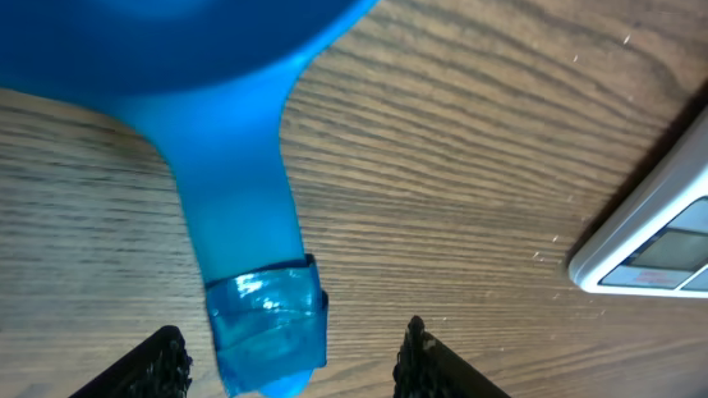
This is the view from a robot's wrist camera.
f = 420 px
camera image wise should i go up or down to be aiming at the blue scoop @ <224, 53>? Up.
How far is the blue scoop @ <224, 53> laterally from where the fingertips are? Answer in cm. Left by 1.0 cm.
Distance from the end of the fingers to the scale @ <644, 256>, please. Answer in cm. 18.0 cm.
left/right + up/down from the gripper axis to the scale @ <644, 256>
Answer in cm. Right by 15.5 cm, then down by 3.1 cm.
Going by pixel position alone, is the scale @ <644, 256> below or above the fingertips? Above.
